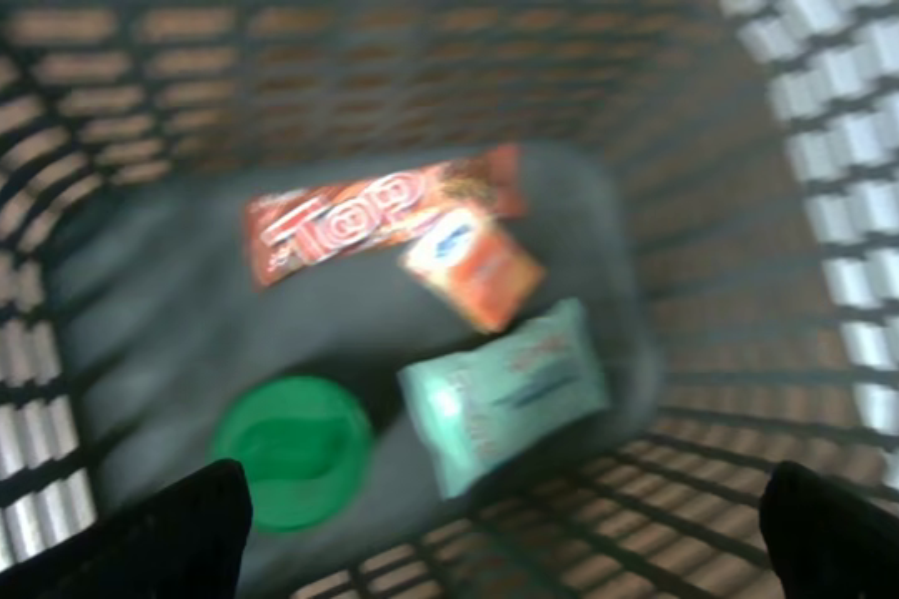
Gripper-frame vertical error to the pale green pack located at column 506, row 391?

126 mm down

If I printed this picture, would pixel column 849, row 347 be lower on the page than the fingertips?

No

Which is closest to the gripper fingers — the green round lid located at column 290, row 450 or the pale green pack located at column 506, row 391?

The green round lid

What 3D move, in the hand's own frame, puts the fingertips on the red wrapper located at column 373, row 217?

76 mm to the left; 26 mm down; 241 mm forward

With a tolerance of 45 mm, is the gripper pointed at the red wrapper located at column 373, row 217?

No

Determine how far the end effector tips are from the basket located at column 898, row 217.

261 mm

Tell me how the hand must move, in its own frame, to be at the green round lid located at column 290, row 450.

95 mm to the left; 97 mm down; 119 mm forward

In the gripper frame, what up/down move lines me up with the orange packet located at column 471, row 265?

55 mm down

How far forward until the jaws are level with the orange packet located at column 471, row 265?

236 mm

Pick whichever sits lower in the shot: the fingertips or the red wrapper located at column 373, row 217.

The fingertips

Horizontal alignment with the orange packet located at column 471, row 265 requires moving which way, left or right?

Left

